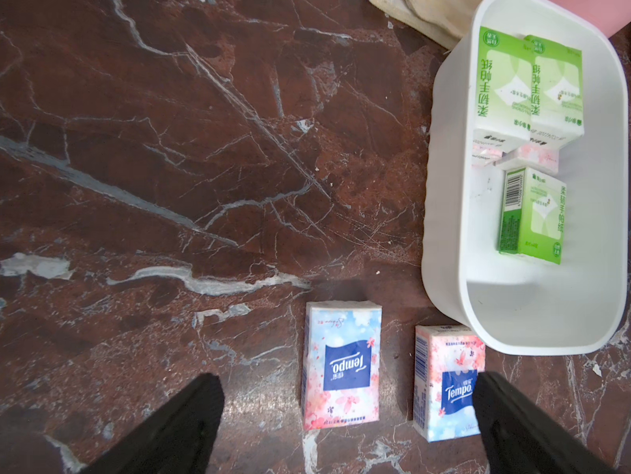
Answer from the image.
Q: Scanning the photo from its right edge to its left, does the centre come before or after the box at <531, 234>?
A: After.
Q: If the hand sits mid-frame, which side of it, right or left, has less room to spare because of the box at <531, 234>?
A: Right.
